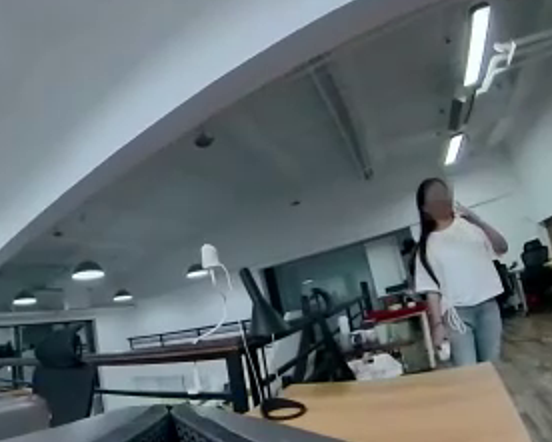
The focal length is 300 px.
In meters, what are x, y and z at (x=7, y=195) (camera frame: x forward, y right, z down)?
(2.289, -2.712, -0.341)

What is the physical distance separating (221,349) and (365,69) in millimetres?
3533

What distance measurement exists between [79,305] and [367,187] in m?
5.800

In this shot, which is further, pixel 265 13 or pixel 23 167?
pixel 23 167

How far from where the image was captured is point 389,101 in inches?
167.12

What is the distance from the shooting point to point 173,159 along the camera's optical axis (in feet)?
13.269

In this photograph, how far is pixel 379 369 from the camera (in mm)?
1520

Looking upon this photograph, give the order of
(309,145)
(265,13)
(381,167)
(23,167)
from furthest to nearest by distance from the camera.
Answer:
(381,167) > (309,145) > (23,167) > (265,13)

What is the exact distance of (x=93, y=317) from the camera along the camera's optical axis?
4617 millimetres

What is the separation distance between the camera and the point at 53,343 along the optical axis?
898 millimetres

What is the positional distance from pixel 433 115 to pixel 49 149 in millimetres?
5302

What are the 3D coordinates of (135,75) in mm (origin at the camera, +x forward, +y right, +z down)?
(1660, -822, -945)

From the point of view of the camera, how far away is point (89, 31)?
197.8cm

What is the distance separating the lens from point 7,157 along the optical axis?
94.48 inches

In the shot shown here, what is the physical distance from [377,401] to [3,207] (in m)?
3.513

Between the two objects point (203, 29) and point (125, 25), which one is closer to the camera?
point (203, 29)

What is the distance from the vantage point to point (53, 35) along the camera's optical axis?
1.917m

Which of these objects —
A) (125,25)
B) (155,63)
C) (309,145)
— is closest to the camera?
(155,63)

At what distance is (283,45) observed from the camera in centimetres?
128.1

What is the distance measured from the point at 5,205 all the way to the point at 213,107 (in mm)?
2560

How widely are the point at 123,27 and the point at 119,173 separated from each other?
1.113m

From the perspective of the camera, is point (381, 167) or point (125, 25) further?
point (381, 167)

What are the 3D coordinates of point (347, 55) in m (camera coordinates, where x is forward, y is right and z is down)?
(3.236, 0.842, -1.780)
